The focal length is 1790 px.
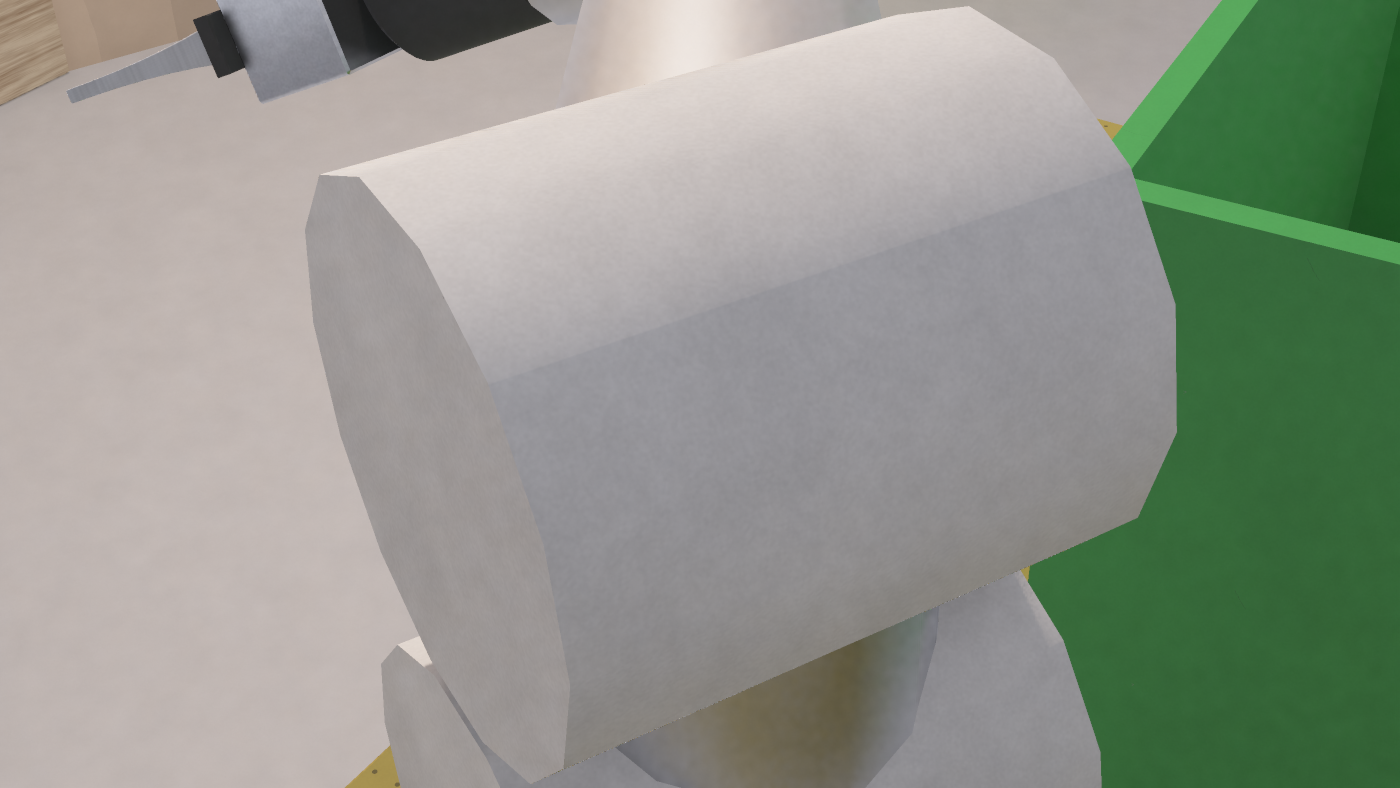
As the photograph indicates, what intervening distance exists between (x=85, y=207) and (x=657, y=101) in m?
2.26

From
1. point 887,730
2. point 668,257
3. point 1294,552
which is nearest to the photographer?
point 668,257

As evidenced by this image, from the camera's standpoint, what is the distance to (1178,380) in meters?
0.40

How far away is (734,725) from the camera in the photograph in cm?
25.9

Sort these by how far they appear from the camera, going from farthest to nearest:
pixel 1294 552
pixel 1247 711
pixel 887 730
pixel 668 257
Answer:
pixel 1247 711 → pixel 1294 552 → pixel 887 730 → pixel 668 257

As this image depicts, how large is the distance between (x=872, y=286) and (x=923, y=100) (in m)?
0.03

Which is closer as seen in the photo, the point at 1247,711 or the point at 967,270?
the point at 967,270

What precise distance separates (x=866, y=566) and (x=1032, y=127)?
0.208 feet

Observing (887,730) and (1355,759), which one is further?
(1355,759)

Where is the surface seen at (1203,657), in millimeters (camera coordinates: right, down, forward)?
(124, 65, 441)

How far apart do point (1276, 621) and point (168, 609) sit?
1465 millimetres

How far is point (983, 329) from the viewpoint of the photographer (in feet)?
0.76

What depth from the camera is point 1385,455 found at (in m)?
0.39

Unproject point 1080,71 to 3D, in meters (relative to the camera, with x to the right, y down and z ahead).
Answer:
(0.551, -0.467, 2.599)

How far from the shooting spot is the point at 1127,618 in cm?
44.7

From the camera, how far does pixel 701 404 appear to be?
0.704ft

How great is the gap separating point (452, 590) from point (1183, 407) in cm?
21.2

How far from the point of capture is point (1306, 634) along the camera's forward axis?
1.382 feet

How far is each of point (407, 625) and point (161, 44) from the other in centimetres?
137.6

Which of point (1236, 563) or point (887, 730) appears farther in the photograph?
point (1236, 563)

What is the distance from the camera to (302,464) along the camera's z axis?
74.93 inches

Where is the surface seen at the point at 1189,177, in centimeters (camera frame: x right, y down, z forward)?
(12.2, -5.4, 44.9)

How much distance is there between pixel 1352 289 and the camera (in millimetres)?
368
